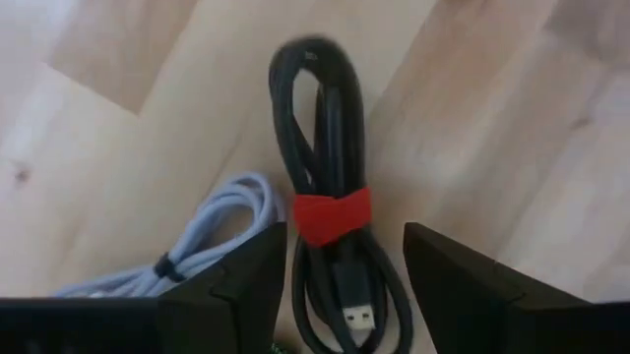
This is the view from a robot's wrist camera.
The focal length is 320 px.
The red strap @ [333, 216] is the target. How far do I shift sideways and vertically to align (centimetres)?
Correction is 0.4cm left and 0.2cm up.
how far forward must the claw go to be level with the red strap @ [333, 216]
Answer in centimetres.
0.9cm forward.
